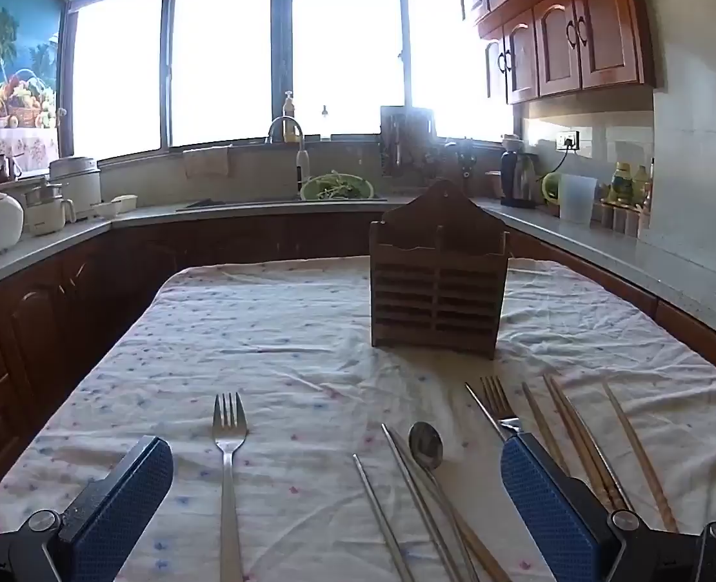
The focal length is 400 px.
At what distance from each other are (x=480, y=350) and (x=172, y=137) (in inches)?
83.42

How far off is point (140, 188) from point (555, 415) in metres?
2.084

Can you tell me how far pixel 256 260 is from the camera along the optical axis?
143.5 cm

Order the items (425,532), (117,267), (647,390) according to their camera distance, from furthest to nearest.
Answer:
(117,267), (647,390), (425,532)

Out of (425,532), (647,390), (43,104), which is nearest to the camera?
(425,532)

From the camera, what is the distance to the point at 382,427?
307 millimetres

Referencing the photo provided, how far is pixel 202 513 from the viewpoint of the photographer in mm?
211

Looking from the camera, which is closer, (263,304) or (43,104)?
(263,304)

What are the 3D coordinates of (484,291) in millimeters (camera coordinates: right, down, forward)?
(133, 0, 403)

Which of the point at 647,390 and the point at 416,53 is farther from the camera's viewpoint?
the point at 416,53

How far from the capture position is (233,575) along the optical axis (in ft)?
0.555

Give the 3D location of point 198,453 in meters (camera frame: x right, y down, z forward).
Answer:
(-0.120, 0.122, 0.266)

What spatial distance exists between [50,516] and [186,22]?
2476 mm

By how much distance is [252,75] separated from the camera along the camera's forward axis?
6.168 ft

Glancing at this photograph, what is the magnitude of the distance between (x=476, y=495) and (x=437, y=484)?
1.11 inches

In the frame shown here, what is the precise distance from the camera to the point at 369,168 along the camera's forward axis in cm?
187.5

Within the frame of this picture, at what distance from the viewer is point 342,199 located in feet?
4.782

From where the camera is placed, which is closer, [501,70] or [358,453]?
[358,453]

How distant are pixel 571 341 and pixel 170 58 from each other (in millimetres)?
2315

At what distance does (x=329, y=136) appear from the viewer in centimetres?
189.2

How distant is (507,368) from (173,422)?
33.3cm

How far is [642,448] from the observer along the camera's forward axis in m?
0.255

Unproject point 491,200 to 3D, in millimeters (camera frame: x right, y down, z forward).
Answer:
(597, -406, 1681)
